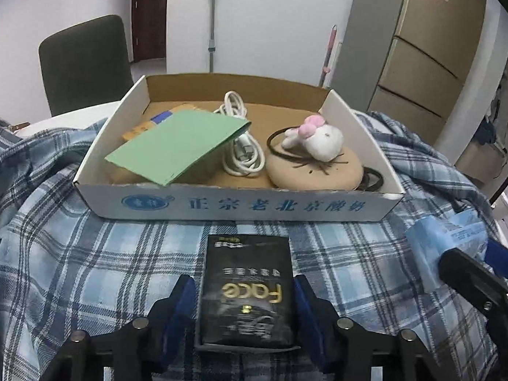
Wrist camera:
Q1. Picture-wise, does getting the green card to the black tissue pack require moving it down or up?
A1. down

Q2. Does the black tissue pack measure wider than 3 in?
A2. No.

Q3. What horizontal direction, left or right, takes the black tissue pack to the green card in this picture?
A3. left

